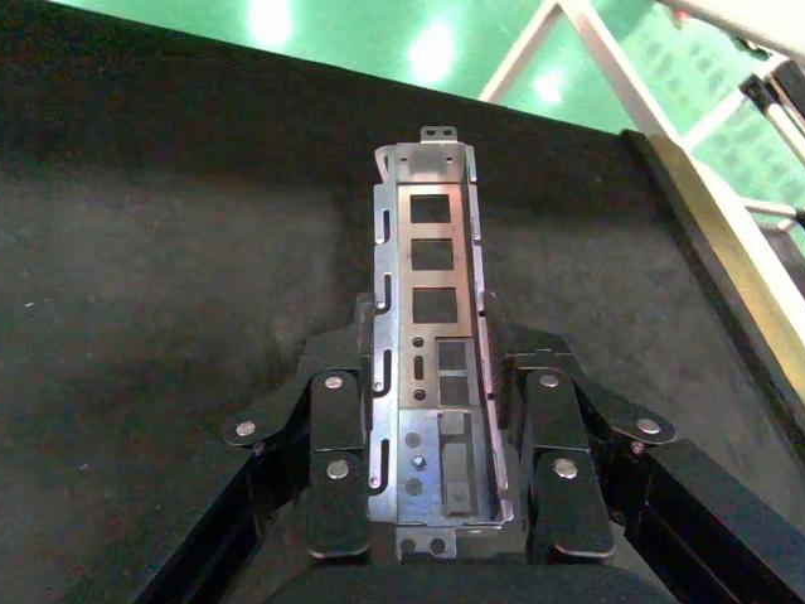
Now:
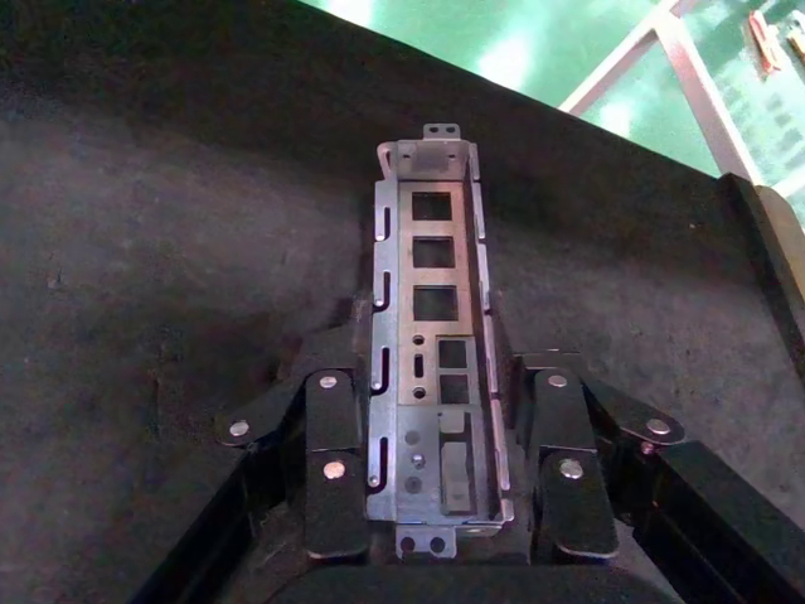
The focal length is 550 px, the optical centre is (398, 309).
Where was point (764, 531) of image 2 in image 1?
on the gripper
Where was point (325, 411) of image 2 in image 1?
on the gripper
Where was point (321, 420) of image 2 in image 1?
on the gripper
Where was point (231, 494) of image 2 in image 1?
on the gripper
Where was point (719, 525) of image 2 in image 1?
on the gripper
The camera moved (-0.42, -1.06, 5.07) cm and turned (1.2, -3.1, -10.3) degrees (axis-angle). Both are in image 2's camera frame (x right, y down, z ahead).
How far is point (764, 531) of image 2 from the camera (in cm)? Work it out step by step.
Same point in image 1: it moves with the camera, so can't triangulate
Depth ≈ 8.1 cm
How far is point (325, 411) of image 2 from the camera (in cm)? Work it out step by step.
Same point in image 1: it moves with the camera, so can't triangulate
Depth ≈ 10.9 cm
